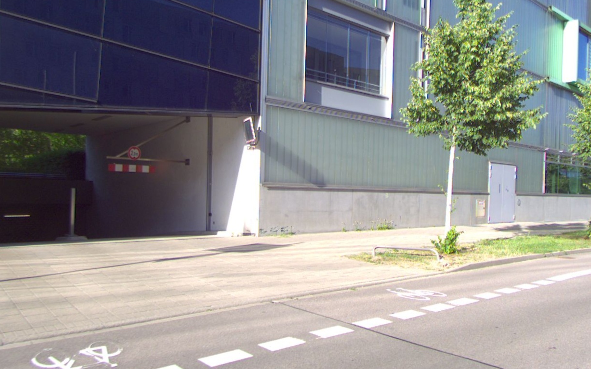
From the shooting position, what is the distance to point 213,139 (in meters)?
14.8

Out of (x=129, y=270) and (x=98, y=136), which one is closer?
(x=129, y=270)

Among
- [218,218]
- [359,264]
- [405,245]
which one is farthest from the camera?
[218,218]

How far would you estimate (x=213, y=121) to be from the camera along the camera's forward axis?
14.8 m

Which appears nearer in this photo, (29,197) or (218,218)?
(218,218)

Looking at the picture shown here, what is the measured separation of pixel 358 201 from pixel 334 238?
9.35 feet

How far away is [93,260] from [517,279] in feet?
25.9

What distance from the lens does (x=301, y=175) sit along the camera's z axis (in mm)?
14551

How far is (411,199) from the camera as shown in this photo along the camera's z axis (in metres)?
17.8

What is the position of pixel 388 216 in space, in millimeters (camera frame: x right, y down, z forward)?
(3292, 1093, 17015)

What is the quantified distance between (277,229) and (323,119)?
3.79 m

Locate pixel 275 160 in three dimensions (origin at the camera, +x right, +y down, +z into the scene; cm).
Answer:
(-59, -65, 1390)

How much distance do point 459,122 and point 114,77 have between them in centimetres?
838

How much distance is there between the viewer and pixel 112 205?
72.4 ft

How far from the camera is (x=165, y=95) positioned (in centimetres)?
1158

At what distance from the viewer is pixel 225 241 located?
471 inches

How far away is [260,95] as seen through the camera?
1338cm

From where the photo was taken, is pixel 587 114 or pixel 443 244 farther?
pixel 587 114

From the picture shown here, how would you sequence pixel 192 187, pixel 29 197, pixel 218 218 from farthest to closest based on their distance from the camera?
pixel 29 197, pixel 192 187, pixel 218 218

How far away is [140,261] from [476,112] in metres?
8.41

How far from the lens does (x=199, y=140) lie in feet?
51.0

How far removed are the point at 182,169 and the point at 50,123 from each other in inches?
275

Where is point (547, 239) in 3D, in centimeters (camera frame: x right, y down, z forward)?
(826, 173, 1574)
